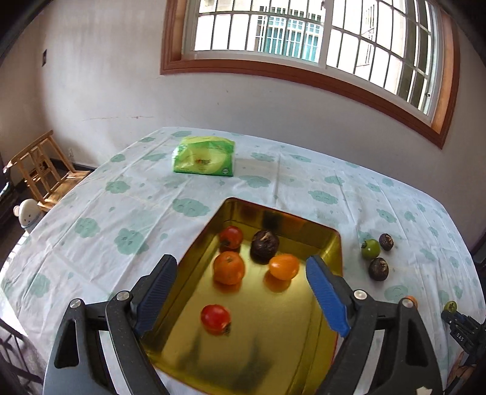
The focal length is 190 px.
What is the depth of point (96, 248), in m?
0.222
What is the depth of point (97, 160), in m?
1.201
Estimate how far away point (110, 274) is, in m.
0.198
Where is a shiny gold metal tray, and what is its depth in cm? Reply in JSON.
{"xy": [332, 243], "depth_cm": 24.9}
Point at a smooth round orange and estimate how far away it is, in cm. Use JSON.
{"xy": [283, 266], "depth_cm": 21.8}
